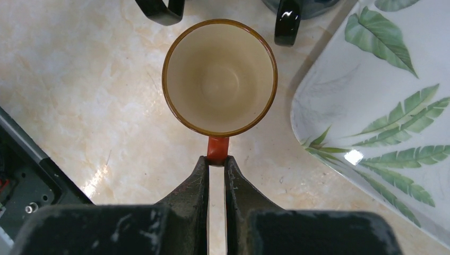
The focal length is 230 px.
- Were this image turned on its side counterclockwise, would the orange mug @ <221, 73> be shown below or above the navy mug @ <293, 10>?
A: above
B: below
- B
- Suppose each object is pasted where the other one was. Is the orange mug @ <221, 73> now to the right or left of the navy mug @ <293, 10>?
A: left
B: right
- B
